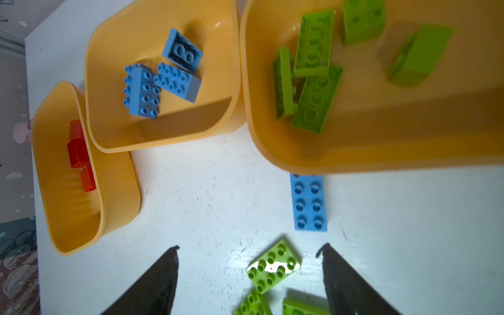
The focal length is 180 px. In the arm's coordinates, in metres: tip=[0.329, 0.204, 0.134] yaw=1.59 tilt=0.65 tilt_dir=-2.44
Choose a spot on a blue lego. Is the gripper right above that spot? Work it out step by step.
Blue lego: pixel (308, 200)
Spot straight below the gripper: (291, 207)
Gap right in the image ≈ 0.017 m
Gap up in the image ≈ 0.009 m
Image right, in the arm's axes = (cos(yaw), sin(yaw)) = (cos(1.59), sin(1.59)) = (-0.019, 1.000)
Image up, in the arm's axes = (-sin(yaw), cos(yaw)) = (-1.000, -0.019)
Move = gap right * image right + gap up * image up = 0.017 * (-0.019, 1.000) + 0.009 * (-1.000, -0.019) = (-0.009, 0.017) m
New position = tip + move = (0.329, 0.204) + (-0.009, 0.017) = (0.320, 0.221) m
Length of the move = sqrt((-0.009)^2 + 0.017^2) = 0.019 m
Lined up (within 0.02 m)? 0.019 < 0.02, so yes
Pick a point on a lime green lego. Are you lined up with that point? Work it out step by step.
Lime green lego: pixel (422, 49)
Spot straight below the gripper: (291, 207)
Gap right in the image ≈ 0.103 m
Gap up in the image ≈ 0.124 m
Image right, in the arm's axes = (cos(yaw), sin(yaw)) = (cos(1.59), sin(1.59)) = (-0.019, 1.000)
Image up, in the arm's axes = (-sin(yaw), cos(yaw)) = (-1.000, -0.019)
Move = gap right * image right + gap up * image up = 0.103 * (-0.019, 1.000) + 0.124 * (-1.000, -0.019) = (-0.126, 0.101) m
New position = tip + move = (0.329, 0.204) + (-0.126, 0.101) = (0.203, 0.305) m
Length of the move = sqrt((-0.126)^2 + 0.101^2) = 0.161 m
Lined up (within 0.02 m)? 0.161 >= 0.02, so no
